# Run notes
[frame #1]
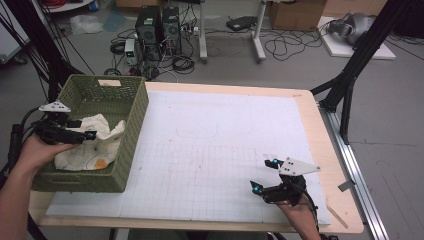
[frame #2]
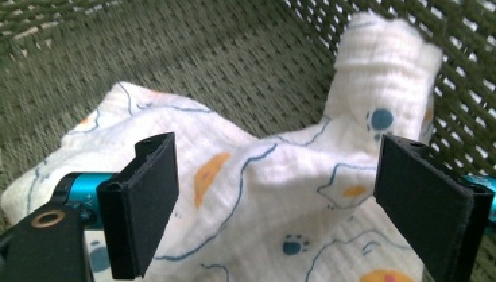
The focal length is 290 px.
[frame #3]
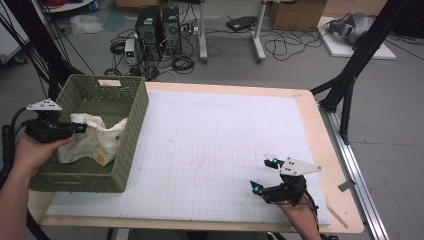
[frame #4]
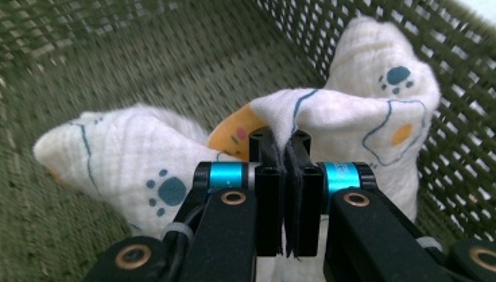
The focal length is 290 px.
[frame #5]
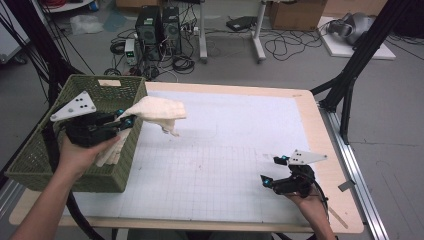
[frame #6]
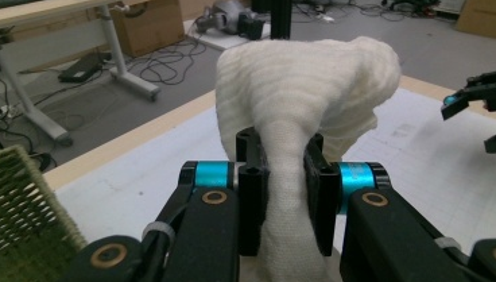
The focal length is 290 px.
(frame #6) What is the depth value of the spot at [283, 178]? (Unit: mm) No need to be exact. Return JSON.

{"result_mm": 89}

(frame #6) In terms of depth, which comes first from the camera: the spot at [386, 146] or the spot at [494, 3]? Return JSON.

{"result": "spot at [386, 146]"}

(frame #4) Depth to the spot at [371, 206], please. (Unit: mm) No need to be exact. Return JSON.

{"result_mm": 68}

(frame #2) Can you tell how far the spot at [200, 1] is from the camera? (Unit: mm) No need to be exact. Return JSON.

{"result_mm": 257}

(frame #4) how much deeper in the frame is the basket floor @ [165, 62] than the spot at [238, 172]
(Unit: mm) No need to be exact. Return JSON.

{"result_mm": 176}

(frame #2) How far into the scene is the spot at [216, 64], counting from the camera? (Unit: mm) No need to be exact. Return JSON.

{"result_mm": 228}

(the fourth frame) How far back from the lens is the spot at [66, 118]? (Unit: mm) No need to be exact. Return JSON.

{"result_mm": 232}

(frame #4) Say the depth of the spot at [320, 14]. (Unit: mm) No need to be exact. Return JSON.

{"result_mm": 222}

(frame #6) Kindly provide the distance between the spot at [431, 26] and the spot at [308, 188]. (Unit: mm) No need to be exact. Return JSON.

{"result_mm": 3395}

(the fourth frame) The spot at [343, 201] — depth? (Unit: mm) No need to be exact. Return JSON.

{"result_mm": 70}

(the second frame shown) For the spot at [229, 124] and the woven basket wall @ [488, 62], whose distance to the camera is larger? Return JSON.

{"result": "spot at [229, 124]"}

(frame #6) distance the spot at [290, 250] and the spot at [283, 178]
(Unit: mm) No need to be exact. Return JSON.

{"result_mm": 20}

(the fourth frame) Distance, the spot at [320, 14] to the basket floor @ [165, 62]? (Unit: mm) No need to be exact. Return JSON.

{"result_mm": 137}

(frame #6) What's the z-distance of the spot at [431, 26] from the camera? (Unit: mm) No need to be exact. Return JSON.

{"result_mm": 2775}

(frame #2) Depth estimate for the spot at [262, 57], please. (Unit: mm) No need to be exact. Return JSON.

{"result_mm": 232}

